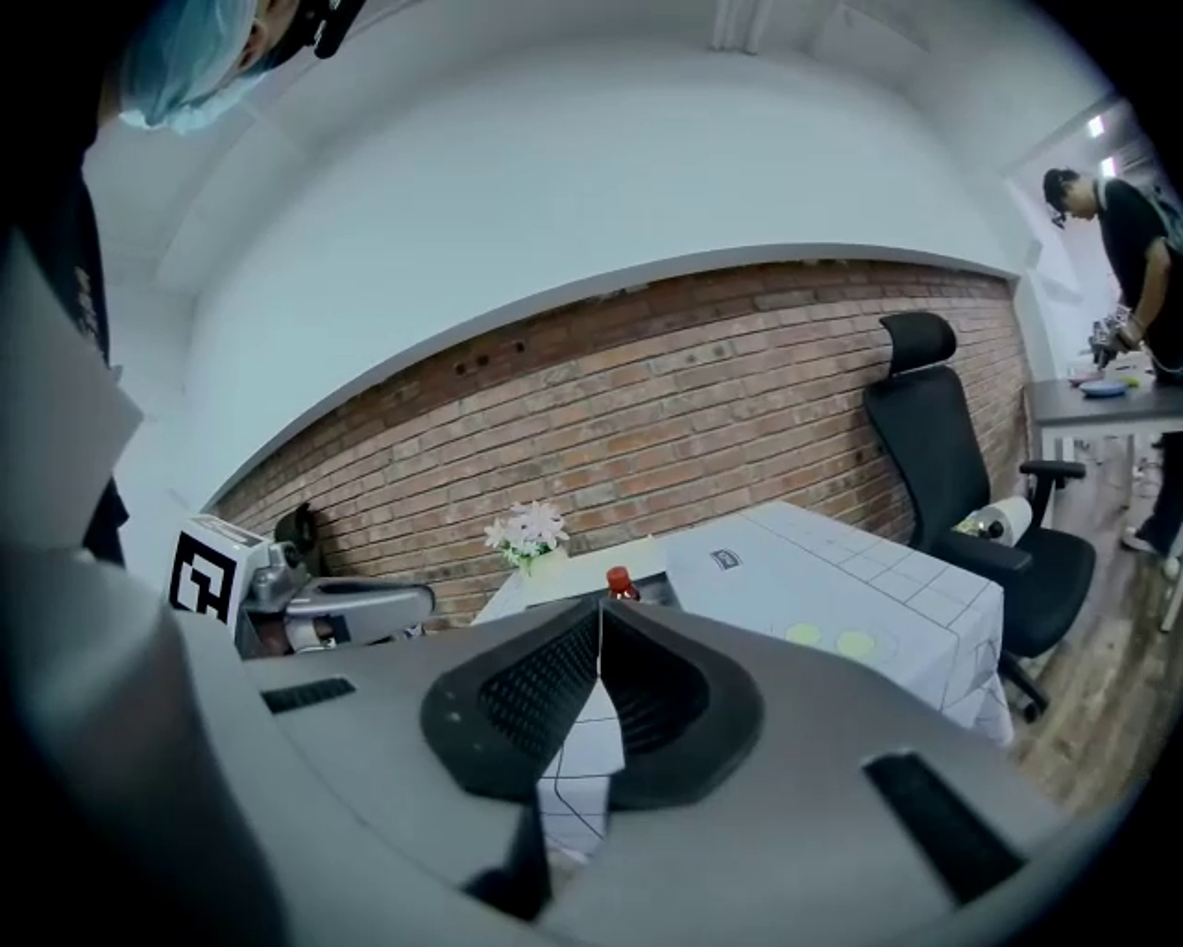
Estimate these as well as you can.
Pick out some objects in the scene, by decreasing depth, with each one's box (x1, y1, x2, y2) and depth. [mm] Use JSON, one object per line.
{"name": "white flower bouquet", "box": [484, 501, 569, 573], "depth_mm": 604}
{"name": "red-capped bottle", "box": [606, 566, 641, 601], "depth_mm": 359}

